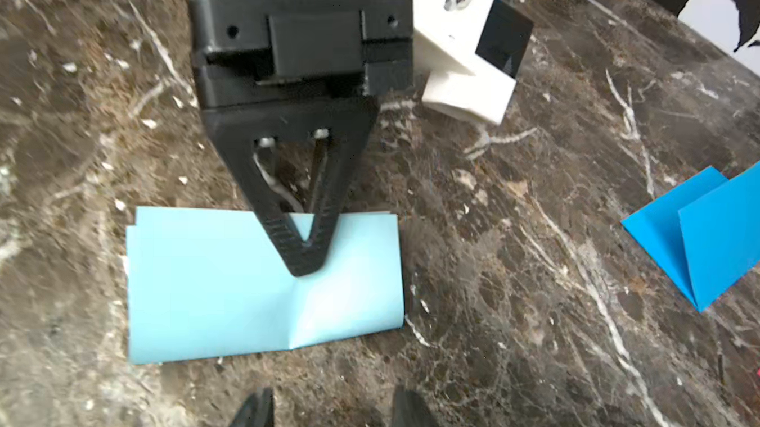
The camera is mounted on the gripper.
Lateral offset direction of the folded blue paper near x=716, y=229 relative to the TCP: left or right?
Right
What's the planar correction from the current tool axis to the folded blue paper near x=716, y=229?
23.2 cm to the right, 3.3 cm down
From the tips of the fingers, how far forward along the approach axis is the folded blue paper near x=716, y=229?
About 13.2 cm
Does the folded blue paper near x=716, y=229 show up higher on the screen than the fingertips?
Yes
